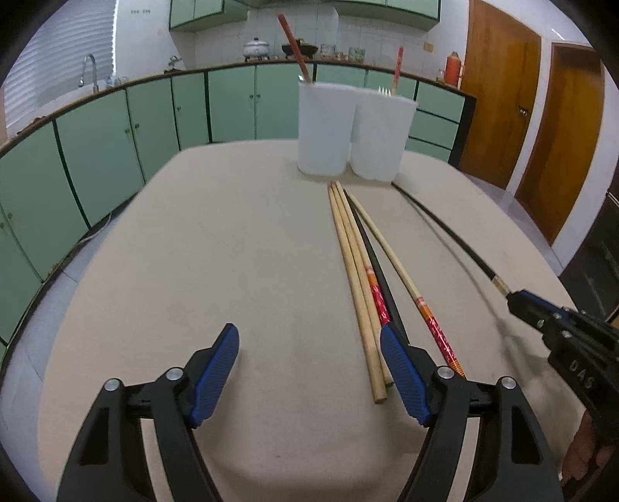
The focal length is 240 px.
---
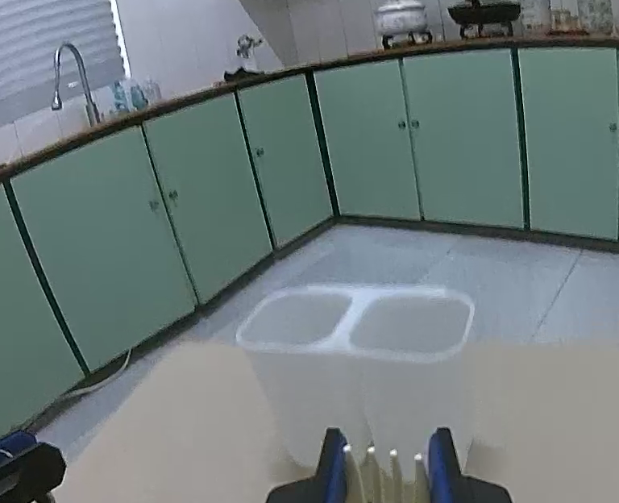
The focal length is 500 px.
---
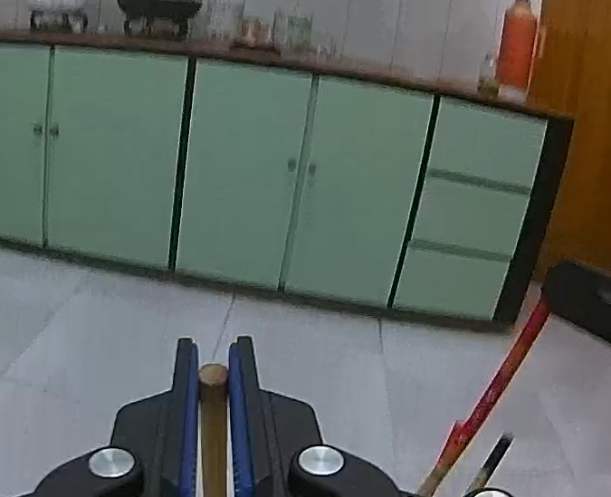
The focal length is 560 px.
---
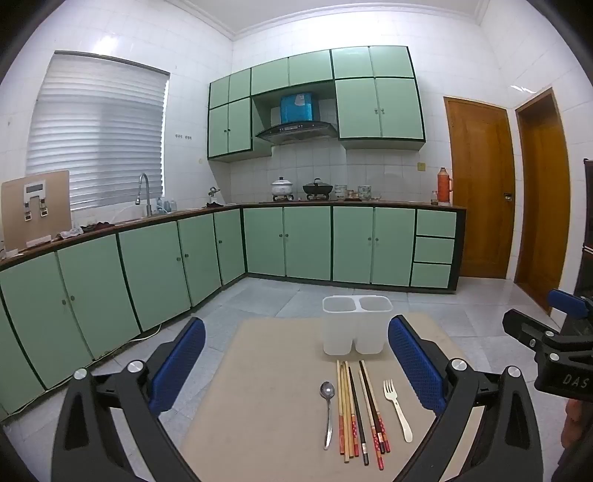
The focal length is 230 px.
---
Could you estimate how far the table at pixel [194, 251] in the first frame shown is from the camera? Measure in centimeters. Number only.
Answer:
18.6
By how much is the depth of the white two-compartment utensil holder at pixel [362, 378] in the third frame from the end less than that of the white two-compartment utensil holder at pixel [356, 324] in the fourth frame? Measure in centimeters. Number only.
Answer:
16.5
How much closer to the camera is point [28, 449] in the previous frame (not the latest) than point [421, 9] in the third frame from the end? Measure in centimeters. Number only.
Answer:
91.0
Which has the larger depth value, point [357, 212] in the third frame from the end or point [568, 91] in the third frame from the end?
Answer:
point [357, 212] in the third frame from the end
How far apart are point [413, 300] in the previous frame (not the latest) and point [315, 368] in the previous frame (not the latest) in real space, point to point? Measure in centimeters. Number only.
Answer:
45.6
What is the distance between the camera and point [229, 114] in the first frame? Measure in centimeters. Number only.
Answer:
163.1
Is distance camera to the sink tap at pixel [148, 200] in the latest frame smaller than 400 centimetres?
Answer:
Yes
